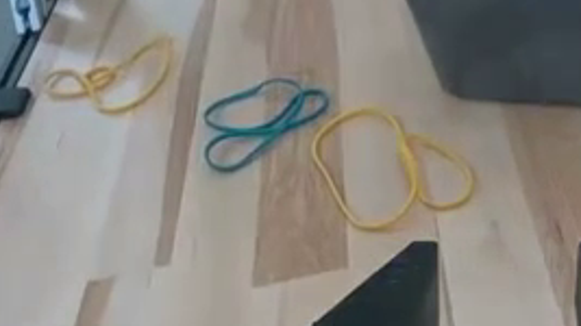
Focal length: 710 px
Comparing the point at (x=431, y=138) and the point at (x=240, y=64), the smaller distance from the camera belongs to the point at (x=431, y=138).
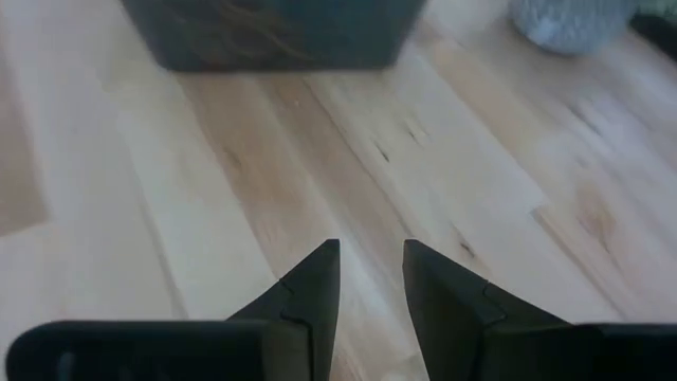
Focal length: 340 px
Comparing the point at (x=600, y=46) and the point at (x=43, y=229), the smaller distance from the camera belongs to the point at (x=43, y=229).
